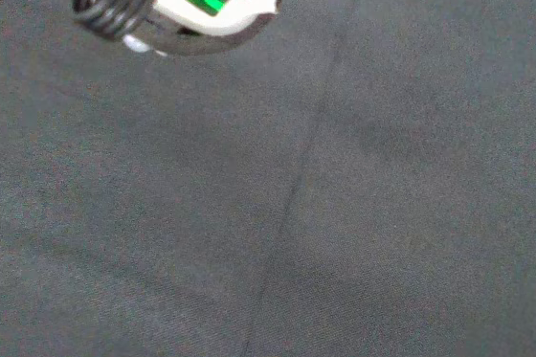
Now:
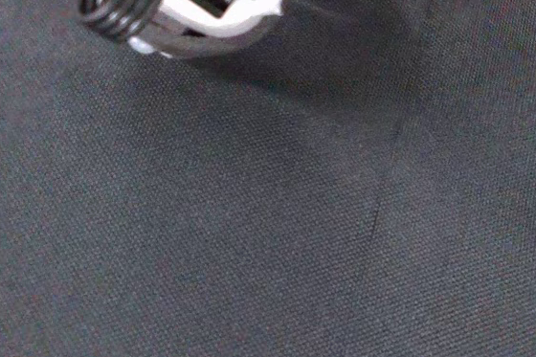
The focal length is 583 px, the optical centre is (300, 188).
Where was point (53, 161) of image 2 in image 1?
[60, 311]
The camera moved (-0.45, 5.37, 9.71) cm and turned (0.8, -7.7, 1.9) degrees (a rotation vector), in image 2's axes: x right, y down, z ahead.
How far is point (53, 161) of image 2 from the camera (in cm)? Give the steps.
Match in image 1: (60, 311)
Lens distortion: small
With the camera's turn undone = (60, 311) rotated by (-0.8, 7.7, -1.9) degrees = (151, 320)
Parallax in y = 320 - 161 = 159 px
Pixels from centre = 320 - 188 = 132 px
Depth = (focal length · move down - pixels from centre · move ahead) / parallax = (583 · 5.37 - 132 · 9.71) / 159 = (3130.71 - 1281.72) / 159 = 1848.99 / 159 = 11.6 cm
